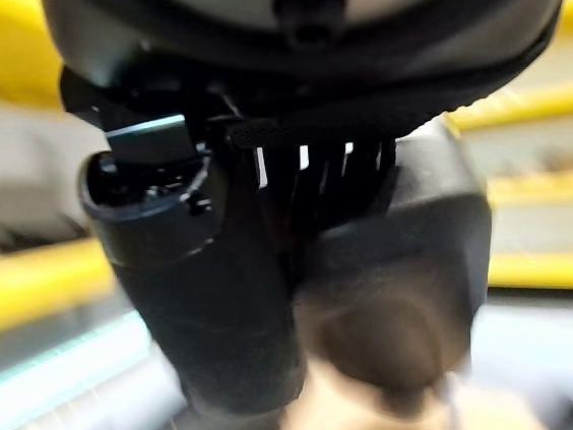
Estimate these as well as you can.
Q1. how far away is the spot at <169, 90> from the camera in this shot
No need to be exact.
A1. ~63 millimeters.

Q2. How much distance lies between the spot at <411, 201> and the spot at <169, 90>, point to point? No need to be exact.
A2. ~85 millimeters.

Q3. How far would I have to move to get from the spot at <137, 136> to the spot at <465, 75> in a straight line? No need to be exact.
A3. ~69 millimeters.

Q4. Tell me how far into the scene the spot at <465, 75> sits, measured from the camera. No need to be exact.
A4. ~64 millimeters.

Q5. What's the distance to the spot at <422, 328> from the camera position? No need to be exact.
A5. ~135 millimeters.

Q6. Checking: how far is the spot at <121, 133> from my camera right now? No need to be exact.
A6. ~67 millimeters.

